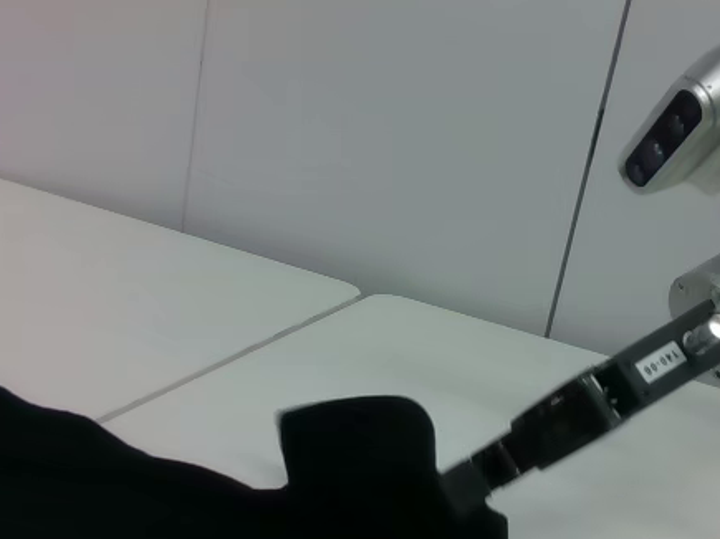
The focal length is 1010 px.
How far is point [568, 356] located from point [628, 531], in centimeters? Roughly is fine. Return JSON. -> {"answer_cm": 30}
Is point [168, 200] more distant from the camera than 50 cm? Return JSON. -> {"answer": true}
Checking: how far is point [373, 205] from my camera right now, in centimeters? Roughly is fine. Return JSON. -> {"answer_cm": 95}
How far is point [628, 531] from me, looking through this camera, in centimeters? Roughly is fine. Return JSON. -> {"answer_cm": 56}
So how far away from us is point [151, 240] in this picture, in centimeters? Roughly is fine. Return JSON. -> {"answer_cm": 95}
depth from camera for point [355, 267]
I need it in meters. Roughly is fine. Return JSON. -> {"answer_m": 0.97}
